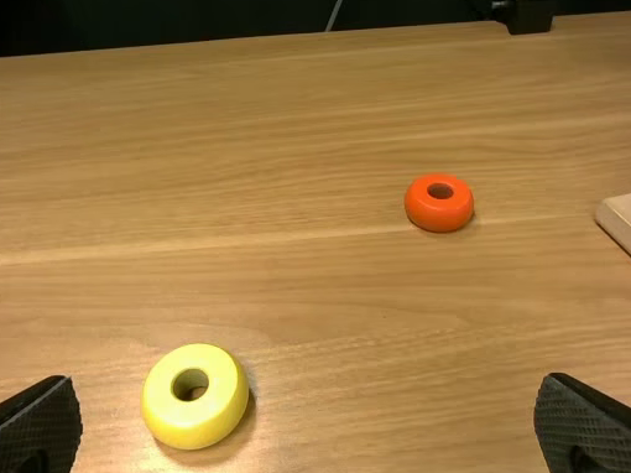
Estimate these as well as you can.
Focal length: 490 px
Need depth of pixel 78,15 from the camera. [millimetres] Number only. 600
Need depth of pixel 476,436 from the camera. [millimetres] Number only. 213
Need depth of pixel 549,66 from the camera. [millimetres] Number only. 483
